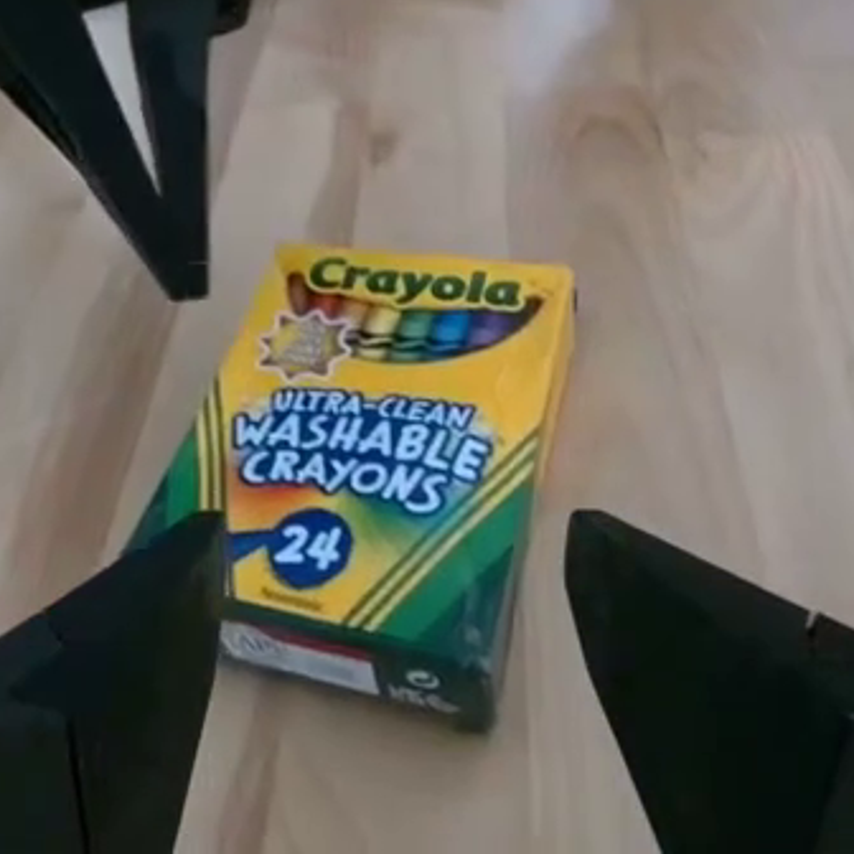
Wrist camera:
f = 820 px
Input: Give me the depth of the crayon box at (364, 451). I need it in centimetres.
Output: 16.5 centimetres
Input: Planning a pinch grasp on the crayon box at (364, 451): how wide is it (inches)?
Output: 2.8 inches
